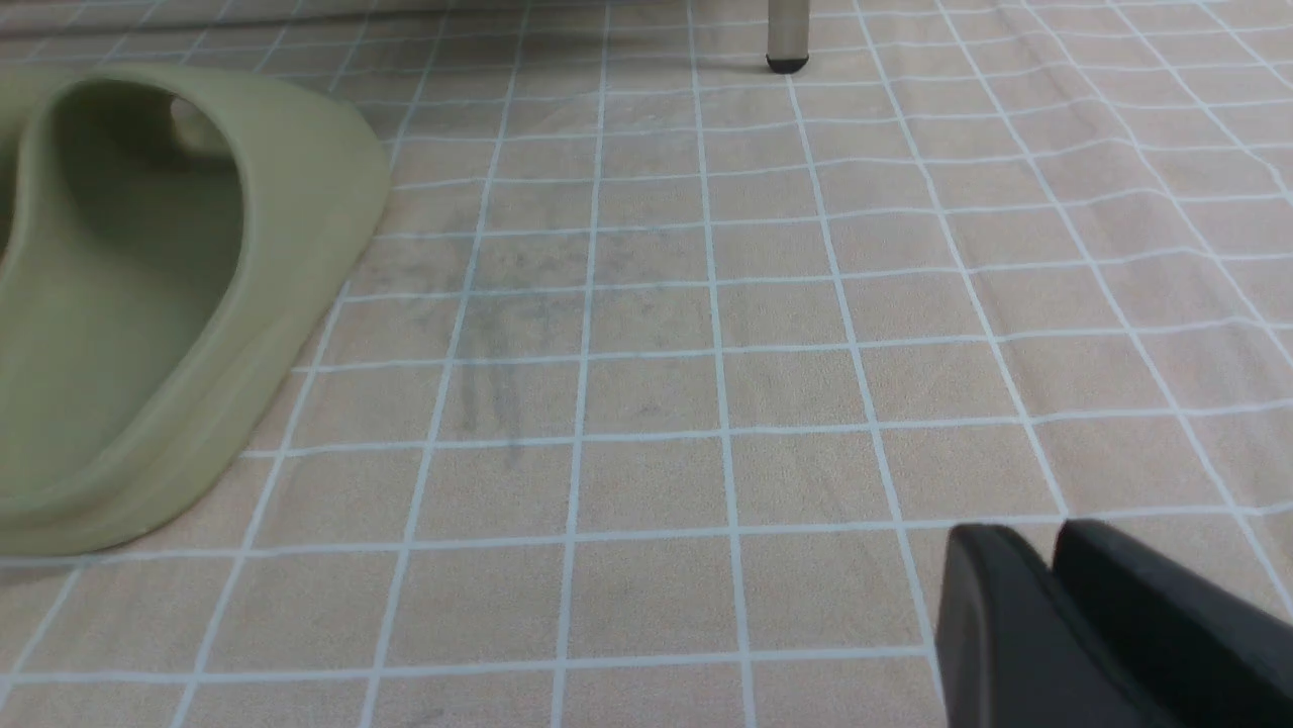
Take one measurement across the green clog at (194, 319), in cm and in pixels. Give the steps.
Physical size: about 14.2 cm
Opposite edges: (194, 68), (194, 503)
Size in the image = 503 - 68 = 435 px
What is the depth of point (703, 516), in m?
0.277
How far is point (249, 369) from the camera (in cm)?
29.5
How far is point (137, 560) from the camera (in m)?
0.283
